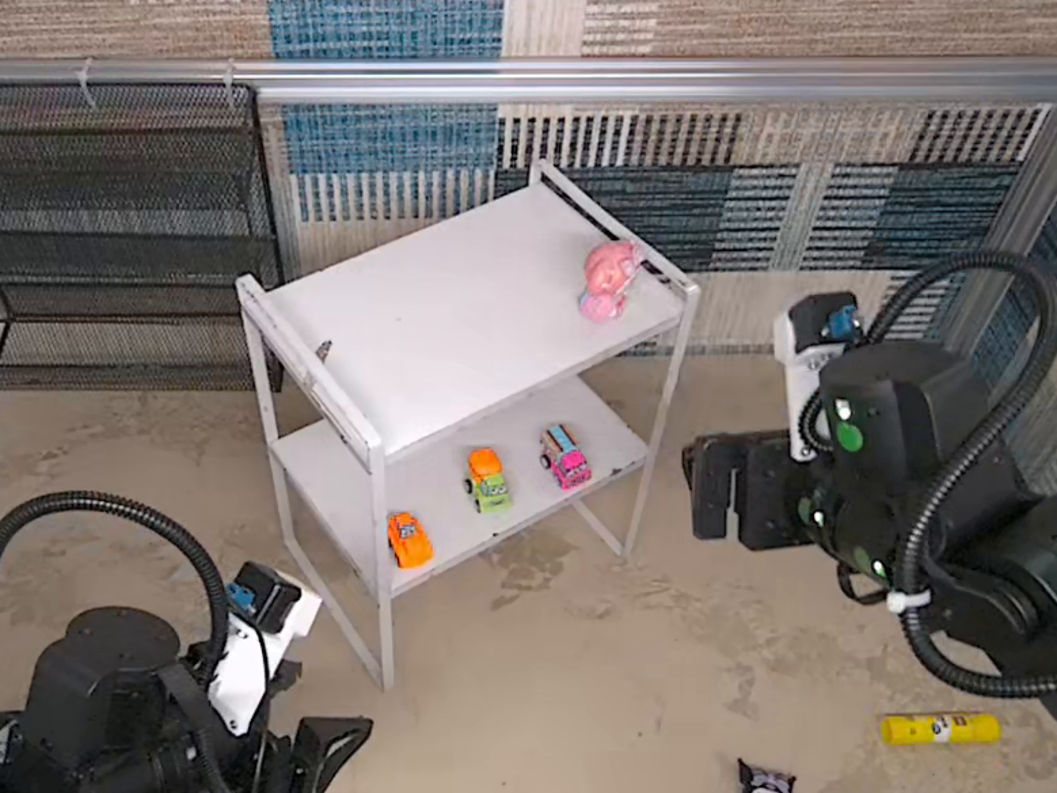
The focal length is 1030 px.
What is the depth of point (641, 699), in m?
0.96
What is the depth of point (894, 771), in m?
0.92
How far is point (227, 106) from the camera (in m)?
0.95
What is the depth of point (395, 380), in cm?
75.3
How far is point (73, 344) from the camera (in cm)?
123.0
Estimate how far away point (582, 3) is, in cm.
93.0
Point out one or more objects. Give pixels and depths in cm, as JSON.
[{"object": "green toy car", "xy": [485, 481], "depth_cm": 88.2}, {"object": "black wire rack", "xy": [68, 234], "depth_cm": 112.0}, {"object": "yellow tube", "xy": [898, 731], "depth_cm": 91.4}]
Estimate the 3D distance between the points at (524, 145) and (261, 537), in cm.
48.7
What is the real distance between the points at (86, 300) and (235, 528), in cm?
33.2
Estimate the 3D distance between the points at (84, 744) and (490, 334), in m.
0.43
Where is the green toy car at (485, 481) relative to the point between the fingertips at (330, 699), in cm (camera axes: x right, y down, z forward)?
11.6, -14.4, 19.1
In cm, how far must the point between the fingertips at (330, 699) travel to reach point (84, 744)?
22.2
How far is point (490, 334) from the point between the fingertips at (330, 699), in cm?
29.6
